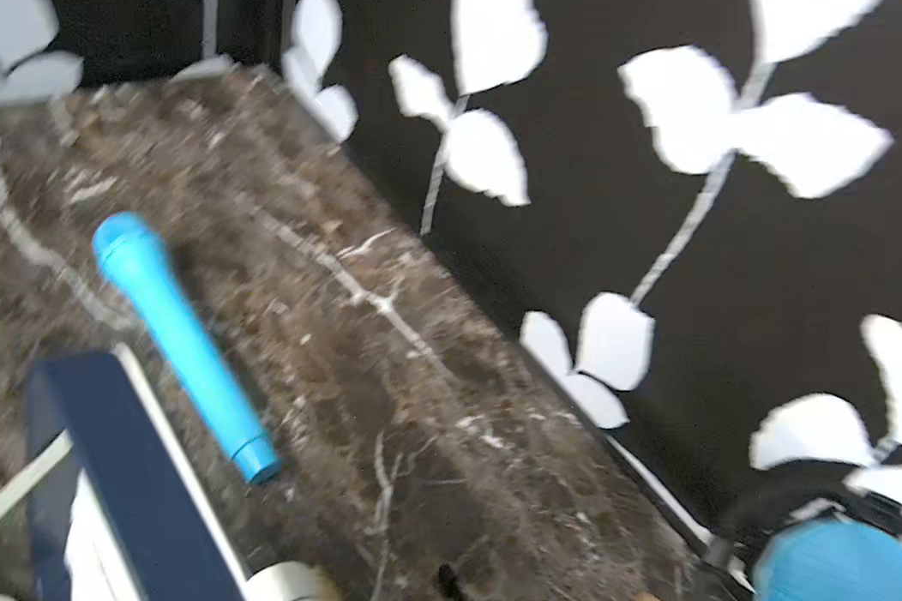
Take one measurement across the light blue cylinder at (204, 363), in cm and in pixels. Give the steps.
Physical span ≈ 23.4 cm
Edges: (107, 219), (278, 472)
Span in the image = √((278 - 107)² + (472 - 219)²) = 305 px
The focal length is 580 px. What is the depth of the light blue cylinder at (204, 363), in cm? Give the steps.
Distance = focal length × physical span / span in the image = 580 × 23.4 / 305 = 44.5 cm
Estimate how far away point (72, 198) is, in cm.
50.6
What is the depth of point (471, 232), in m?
0.59
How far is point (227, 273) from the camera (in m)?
0.51
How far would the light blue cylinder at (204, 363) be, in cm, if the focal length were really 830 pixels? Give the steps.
Distance = focal length × physical span / span in the image = 830 × 23.4 / 305 = 63.7 cm
